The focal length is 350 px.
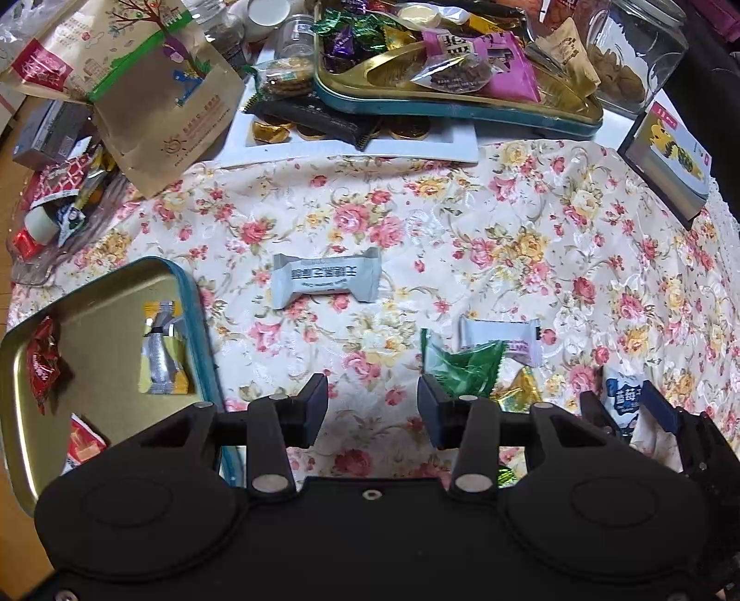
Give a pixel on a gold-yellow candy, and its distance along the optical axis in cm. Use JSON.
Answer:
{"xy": [518, 393], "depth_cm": 21.7}

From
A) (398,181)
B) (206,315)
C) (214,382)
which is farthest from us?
(398,181)

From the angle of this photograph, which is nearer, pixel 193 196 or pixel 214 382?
pixel 214 382

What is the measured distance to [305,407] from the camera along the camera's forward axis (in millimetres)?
104

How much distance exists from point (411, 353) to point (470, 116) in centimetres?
20.2

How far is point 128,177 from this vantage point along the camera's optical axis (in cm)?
24.1

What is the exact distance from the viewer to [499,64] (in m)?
0.235

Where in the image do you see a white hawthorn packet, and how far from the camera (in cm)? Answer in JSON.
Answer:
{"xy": [493, 331], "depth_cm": 22.6}

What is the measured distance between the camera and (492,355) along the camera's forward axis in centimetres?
19.6

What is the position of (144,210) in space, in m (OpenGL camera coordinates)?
(-0.202, 0.080, -0.249)

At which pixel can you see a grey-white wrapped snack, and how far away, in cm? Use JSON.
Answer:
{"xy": [326, 282], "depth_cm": 22.8}

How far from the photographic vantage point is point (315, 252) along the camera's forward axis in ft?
0.836

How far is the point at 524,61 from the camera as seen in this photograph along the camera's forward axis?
23.7 cm

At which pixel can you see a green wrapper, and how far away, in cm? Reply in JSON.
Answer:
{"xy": [463, 365], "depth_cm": 20.6}

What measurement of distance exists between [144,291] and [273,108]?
198 millimetres

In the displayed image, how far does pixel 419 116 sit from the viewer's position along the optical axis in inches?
10.90

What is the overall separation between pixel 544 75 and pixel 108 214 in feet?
1.445

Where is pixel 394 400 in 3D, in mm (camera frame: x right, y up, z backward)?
(14, -66, -226)

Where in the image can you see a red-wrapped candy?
[42,365]

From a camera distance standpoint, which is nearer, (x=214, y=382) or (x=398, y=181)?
(x=214, y=382)

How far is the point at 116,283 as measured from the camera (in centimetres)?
23.4

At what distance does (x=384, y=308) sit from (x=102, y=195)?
11.61 inches

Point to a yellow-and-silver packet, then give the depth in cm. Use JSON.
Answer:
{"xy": [162, 356], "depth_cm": 21.8}
